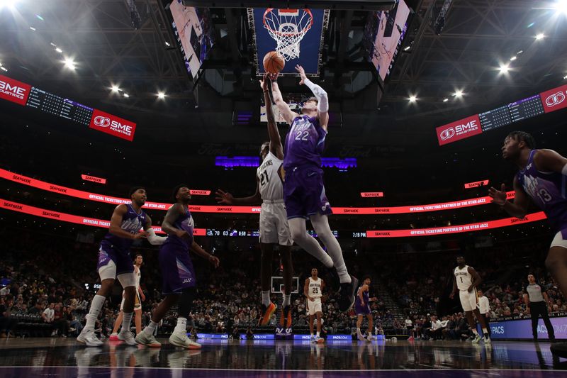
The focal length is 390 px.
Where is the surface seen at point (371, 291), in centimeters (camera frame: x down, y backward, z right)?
(680, -2598, 584)

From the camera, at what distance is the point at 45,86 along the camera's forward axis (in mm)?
23453

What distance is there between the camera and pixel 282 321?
5.60 metres

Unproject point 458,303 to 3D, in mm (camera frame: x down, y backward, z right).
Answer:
(7147, -24609, 10987)

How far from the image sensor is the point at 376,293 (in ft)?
85.5

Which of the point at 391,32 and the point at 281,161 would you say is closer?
the point at 281,161

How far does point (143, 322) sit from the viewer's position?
17766mm

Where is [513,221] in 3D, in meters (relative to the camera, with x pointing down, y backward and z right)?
(2.14, -25.80, 15.10)

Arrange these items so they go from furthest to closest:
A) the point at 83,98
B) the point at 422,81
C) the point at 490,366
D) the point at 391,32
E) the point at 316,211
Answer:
the point at 83,98 > the point at 422,81 > the point at 391,32 > the point at 316,211 > the point at 490,366

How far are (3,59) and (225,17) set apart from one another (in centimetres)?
1189

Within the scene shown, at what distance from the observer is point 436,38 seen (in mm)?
17062

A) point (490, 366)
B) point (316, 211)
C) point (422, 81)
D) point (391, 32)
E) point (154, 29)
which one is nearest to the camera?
point (490, 366)

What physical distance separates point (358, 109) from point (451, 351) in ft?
66.4

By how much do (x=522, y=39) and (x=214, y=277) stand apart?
73.2ft

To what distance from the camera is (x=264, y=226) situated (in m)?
5.01

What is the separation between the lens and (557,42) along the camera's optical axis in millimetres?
18391

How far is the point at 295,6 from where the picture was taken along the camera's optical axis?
21.1 feet

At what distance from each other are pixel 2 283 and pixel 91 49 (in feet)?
37.2

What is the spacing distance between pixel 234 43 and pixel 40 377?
16.7m

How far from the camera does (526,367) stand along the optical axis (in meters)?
2.81

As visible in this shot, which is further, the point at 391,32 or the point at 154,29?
the point at 154,29

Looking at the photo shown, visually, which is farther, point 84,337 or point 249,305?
point 249,305

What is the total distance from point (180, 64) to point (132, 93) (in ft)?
20.1
